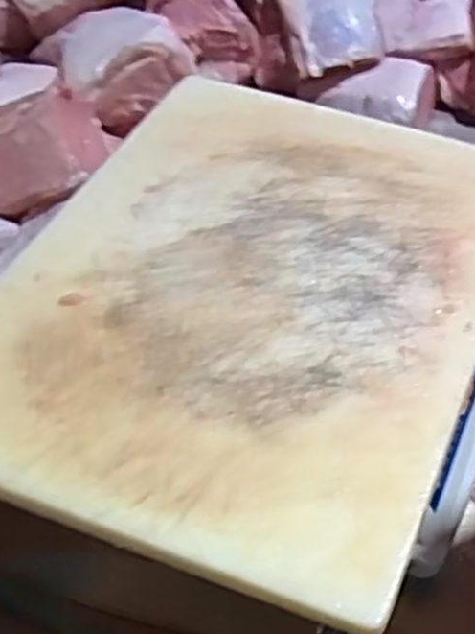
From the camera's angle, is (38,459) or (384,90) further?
(384,90)

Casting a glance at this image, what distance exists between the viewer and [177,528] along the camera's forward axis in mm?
382

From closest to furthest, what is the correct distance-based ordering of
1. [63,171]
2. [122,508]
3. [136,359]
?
1. [122,508]
2. [136,359]
3. [63,171]

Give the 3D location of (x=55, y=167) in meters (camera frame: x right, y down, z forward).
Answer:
(-0.156, -0.130, 0.703)

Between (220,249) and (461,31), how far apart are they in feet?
1.803

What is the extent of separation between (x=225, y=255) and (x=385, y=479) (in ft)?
0.643

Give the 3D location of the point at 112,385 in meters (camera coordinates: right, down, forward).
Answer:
(-0.069, 0.040, 0.444)

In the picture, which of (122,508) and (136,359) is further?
(136,359)

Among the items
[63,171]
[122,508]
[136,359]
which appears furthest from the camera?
[63,171]

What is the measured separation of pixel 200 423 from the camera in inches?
16.56

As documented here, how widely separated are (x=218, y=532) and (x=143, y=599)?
0.662ft

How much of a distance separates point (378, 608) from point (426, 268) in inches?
8.94

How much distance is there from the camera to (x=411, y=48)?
2.916ft

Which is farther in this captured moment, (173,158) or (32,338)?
(173,158)

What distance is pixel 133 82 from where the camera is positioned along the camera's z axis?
31.94 inches

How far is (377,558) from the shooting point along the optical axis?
35.7 centimetres

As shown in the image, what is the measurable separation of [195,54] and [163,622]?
2.009ft

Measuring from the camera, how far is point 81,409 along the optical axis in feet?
1.431

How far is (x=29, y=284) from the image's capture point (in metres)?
0.504

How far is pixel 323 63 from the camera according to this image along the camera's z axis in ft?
2.805

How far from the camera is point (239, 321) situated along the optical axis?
0.471m

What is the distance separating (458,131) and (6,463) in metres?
0.705

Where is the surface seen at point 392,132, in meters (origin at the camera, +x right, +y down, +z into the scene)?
(0.121, -0.142, 0.579)
